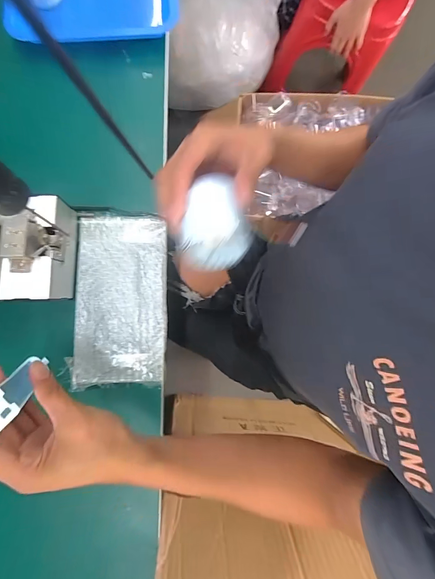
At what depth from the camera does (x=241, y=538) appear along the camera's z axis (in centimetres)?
42.0

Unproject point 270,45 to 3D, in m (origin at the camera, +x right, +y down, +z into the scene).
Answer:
(0.155, -0.728, 0.784)

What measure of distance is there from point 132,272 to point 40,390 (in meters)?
0.179

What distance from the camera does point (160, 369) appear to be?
40.1cm

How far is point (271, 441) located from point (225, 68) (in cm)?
92.0

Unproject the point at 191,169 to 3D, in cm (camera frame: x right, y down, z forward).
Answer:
(-2.4, -10.7, 24.1)

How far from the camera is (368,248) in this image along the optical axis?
26.4 cm

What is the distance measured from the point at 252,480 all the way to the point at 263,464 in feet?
0.074

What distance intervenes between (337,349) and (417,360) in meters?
0.075

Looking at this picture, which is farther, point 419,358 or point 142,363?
point 142,363

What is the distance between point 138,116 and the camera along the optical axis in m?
0.511

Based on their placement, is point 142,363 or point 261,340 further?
point 261,340

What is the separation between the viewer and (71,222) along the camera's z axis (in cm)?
38.3

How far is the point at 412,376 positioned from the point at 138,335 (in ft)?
0.963

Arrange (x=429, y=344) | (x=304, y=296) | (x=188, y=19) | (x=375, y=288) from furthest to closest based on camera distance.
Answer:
(x=188, y=19), (x=304, y=296), (x=375, y=288), (x=429, y=344)

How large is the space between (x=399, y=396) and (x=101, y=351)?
12.66 inches

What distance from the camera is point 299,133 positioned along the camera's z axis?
342mm

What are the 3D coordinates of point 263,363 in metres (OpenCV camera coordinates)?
(0.073, 0.120, 0.542)

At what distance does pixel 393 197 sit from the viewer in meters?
0.246

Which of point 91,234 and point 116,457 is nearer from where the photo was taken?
point 116,457

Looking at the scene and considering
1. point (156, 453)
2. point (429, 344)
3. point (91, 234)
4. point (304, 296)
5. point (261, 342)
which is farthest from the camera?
point (261, 342)

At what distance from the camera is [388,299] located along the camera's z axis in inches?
9.64

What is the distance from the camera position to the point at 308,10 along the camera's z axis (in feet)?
2.459
